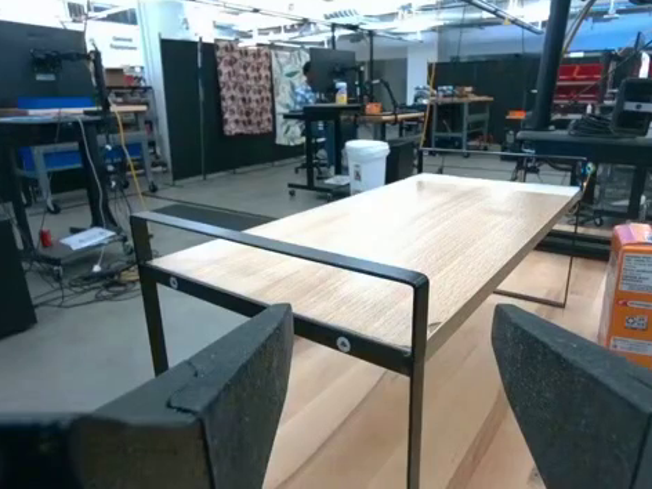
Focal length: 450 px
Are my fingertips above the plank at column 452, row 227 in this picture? no
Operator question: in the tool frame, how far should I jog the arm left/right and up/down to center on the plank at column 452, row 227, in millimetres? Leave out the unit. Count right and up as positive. (69, -55)
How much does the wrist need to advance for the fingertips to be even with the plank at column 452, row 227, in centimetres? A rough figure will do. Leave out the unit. 25
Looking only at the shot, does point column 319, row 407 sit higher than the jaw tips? no
